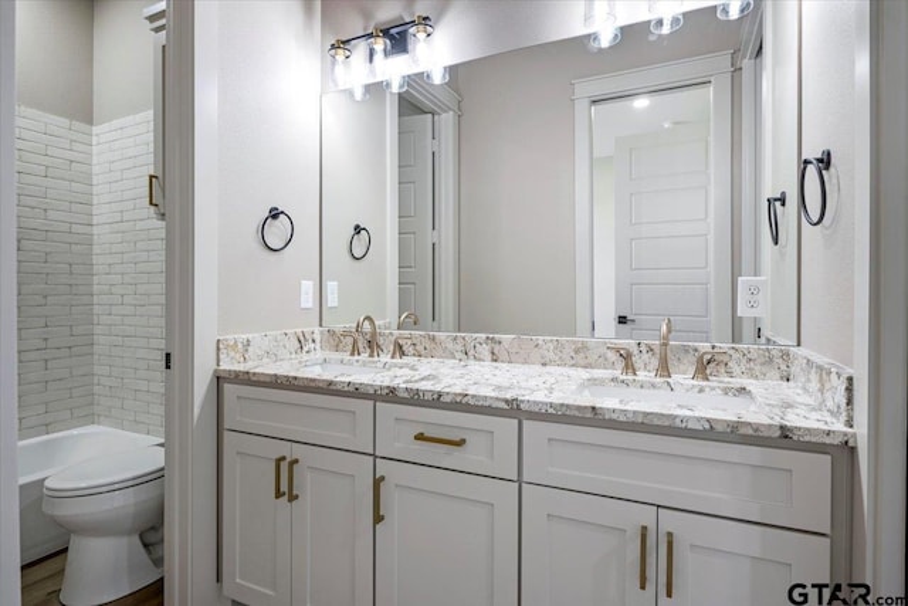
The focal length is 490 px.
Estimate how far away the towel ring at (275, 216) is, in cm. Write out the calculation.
Opposite edges: (277, 206), (277, 252)
Actual span ≈ 17.6 cm
Apparent span = 252 - 206 = 46 px
Depth = focal length · actual span / apparent span = 490 · 17.6 / 46 = 187.5 cm
